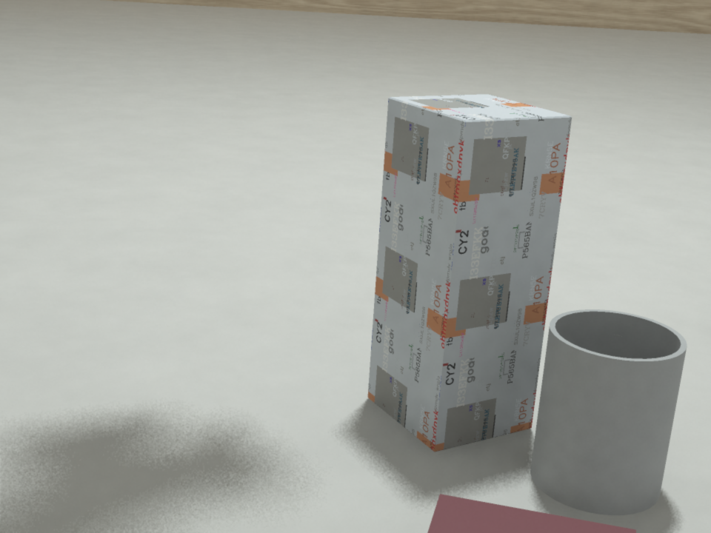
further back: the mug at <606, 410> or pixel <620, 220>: Pixel <620, 220>.
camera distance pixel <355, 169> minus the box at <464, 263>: 27.7 in.
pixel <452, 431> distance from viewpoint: 21.9 in.
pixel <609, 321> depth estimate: 21.3 in.
